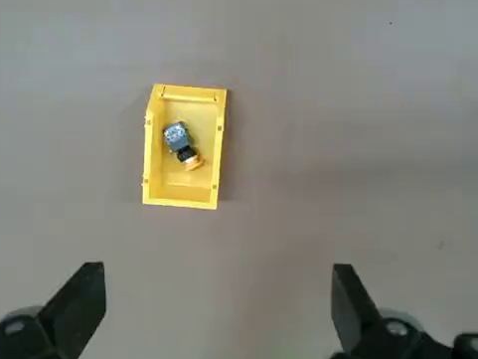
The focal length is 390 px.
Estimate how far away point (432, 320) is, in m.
0.703
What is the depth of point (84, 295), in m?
0.123
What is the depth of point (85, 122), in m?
0.639
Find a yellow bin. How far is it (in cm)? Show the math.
Position in the image: (170, 184)
Edges: (178, 206), (187, 86)
Span in pixels = √((187 - 178)² + (206 - 86)²) = 120 px
True span ≈ 18.4 cm
Distance = focal length × true span / span in pixels = 390 × 18.4 / 120 = 59.8 cm
